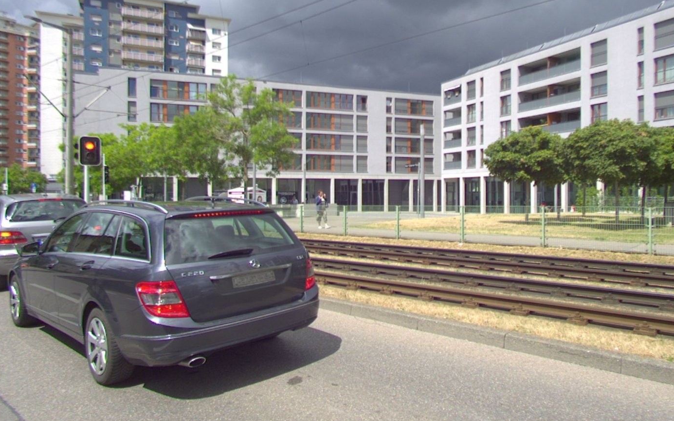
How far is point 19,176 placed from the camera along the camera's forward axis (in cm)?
6800

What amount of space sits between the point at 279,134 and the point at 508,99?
33.8 metres

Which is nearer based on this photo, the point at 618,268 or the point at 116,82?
the point at 618,268

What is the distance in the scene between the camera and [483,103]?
56.3 meters

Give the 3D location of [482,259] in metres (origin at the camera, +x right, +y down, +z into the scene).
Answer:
(3.14, 1.03, 10.40)

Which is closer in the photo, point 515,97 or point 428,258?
point 428,258

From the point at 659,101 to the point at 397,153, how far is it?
1448 inches

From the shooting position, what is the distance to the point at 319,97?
66.1 metres

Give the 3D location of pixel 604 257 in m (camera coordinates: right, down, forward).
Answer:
(6.22, 1.06, 11.03)

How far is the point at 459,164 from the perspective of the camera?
61007 mm

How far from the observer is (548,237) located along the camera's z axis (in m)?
15.0

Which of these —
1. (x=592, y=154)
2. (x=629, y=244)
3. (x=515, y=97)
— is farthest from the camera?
(x=515, y=97)

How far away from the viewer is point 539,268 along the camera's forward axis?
31.2 ft

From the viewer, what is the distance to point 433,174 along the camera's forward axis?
71471mm

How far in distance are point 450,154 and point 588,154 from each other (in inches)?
1875

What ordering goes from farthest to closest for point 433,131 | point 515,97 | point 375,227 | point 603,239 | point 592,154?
1. point 433,131
2. point 515,97
3. point 375,227
4. point 592,154
5. point 603,239

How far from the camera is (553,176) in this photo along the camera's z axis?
65.9 feet

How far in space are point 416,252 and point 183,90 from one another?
54071 millimetres

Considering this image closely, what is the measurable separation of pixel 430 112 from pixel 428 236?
5807cm

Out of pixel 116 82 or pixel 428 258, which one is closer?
pixel 428 258

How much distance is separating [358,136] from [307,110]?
26.5ft

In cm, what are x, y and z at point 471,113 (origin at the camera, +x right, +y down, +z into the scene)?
(1666, -1165, 5881)

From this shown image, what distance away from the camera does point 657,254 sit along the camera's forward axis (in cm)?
1075
